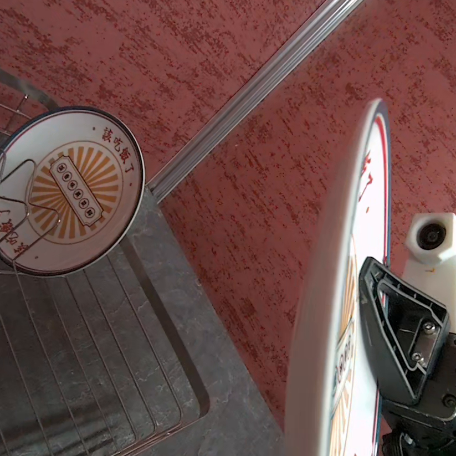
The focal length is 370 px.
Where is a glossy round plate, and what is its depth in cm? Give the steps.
Location: (65, 186)
Edge pixels: (28, 272), (98, 110)
Span in pixels = √((98 − 28)² + (272 − 110)²) = 176 px
Physical span ≈ 17.7 cm
Depth = focal length × physical span / span in pixels = 370 × 17.7 / 176 = 37.2 cm
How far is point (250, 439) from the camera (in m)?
0.59
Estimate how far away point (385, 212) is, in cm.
20.2
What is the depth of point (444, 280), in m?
0.27
